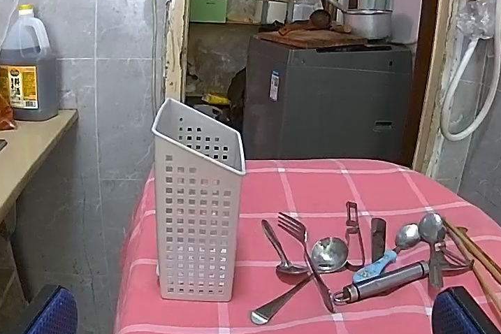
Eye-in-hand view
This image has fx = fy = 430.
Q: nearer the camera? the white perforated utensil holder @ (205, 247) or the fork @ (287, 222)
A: white perforated utensil holder
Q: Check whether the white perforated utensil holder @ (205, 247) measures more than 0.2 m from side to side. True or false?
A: False.
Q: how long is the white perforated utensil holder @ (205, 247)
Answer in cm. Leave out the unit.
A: 19
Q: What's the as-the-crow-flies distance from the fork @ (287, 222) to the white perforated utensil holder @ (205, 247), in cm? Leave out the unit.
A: 20
